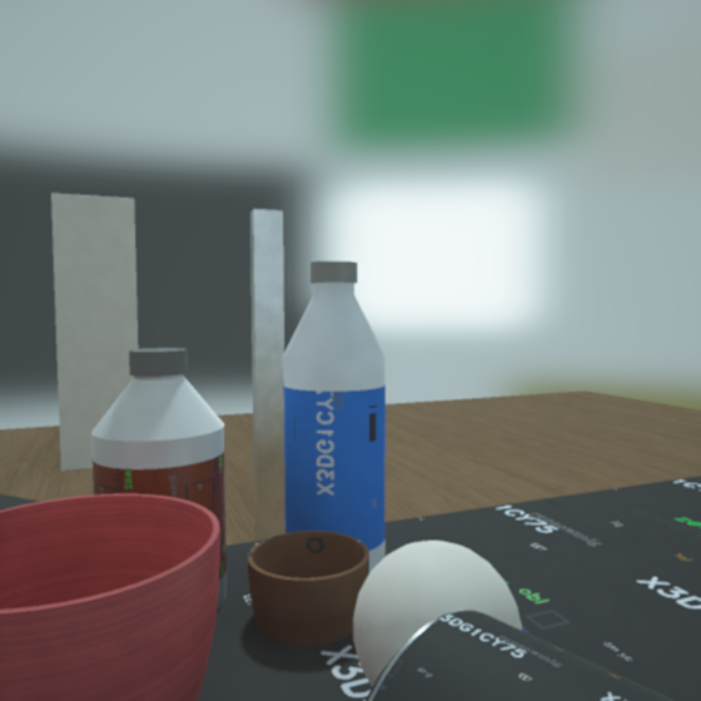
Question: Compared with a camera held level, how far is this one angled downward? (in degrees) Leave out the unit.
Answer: 4

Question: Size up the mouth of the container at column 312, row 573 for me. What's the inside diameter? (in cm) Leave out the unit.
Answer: 5.9

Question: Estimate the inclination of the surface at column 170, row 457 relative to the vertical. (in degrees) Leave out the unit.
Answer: 0

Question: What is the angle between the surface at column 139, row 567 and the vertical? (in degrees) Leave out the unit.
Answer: 8

